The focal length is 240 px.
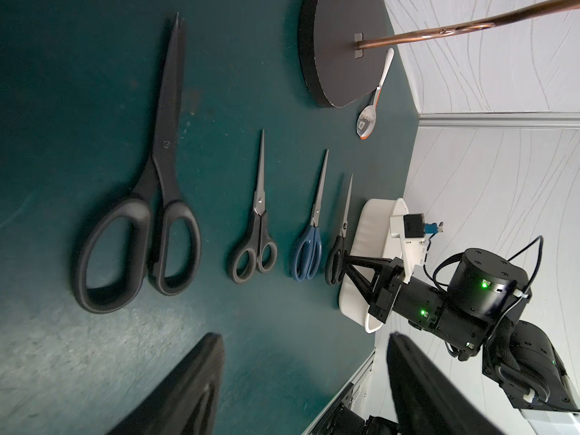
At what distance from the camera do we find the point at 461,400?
0.061 m

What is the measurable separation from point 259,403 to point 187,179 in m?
0.280

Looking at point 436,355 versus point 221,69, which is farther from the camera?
point 436,355

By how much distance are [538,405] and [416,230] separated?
0.699 ft

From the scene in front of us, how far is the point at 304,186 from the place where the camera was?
30.3 centimetres

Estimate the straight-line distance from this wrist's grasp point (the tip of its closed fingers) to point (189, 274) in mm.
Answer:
130

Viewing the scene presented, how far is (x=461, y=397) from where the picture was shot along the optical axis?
0.204 feet

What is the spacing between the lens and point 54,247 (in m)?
0.136

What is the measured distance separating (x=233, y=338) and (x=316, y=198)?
182 mm

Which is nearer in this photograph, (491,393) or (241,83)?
(241,83)

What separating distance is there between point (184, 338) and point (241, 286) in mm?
63

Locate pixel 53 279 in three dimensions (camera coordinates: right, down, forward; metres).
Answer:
(-0.124, 0.030, 0.138)

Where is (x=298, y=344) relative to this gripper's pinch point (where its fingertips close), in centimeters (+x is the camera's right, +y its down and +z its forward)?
(0.7, 13.0, 27.4)

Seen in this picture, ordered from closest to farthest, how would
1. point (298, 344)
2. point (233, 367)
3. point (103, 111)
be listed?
point (103, 111)
point (233, 367)
point (298, 344)

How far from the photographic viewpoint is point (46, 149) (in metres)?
0.126

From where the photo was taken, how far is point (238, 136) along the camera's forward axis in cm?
21.2

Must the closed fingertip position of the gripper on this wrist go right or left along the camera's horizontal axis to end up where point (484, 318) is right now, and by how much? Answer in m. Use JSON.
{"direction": "right", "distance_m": 0.221}

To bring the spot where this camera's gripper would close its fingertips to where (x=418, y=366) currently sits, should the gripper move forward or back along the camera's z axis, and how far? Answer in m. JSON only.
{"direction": "back", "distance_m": 0.023}

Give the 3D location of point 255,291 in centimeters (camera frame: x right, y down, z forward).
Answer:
(-3.6, 7.5, 26.9)

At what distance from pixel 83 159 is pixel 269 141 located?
0.143 meters

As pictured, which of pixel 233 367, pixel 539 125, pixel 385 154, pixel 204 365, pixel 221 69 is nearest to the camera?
pixel 204 365

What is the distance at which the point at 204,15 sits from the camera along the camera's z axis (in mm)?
170

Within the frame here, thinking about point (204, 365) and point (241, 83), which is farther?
point (241, 83)

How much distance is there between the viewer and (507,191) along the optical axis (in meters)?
0.637

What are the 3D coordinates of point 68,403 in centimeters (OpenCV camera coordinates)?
(-12.9, 10.2, 15.5)

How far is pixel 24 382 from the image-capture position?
0.138m

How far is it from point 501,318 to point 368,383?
654 mm
